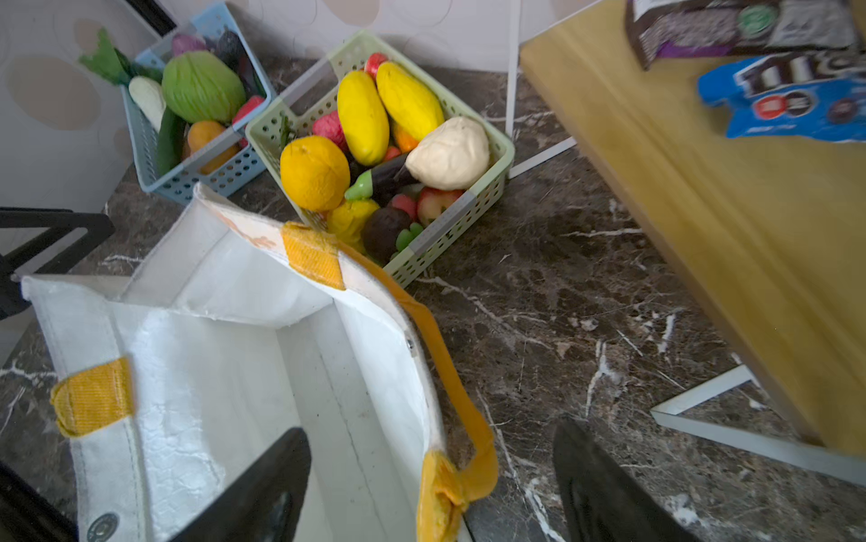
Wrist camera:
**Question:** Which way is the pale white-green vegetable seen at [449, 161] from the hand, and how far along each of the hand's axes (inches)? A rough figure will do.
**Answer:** That's 1 inch right, 2 inches up and 10 inches forward.

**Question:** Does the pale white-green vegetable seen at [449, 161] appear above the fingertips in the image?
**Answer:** Yes.

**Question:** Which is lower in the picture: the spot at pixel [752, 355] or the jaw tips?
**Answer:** The jaw tips are lower in the picture.

